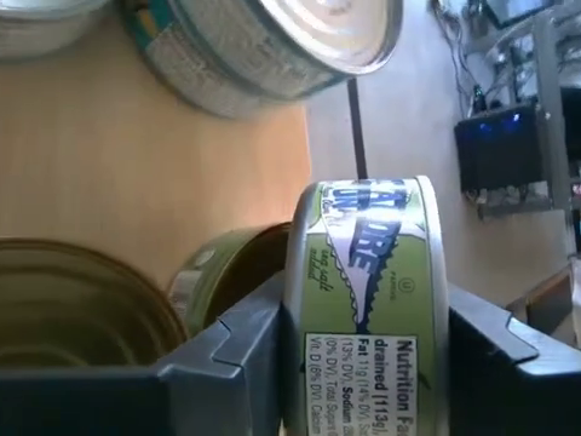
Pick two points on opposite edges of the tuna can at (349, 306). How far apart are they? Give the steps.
Physical size ≈ 3.2 cm
Edge pixels: (283, 306), (447, 306)
Apparent size = 447 - 283 = 164 px
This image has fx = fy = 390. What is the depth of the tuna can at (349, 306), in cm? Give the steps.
Depth = focal length · physical size / apparent size = 390 · 3.2 / 164 = 7.6 cm
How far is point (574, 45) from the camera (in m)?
2.541
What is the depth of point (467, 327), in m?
0.072
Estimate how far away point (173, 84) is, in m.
0.147
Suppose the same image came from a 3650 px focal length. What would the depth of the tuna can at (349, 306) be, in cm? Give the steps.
Depth = focal length · physical size / apparent size = 3650 · 3.2 / 164 = 71.2 cm
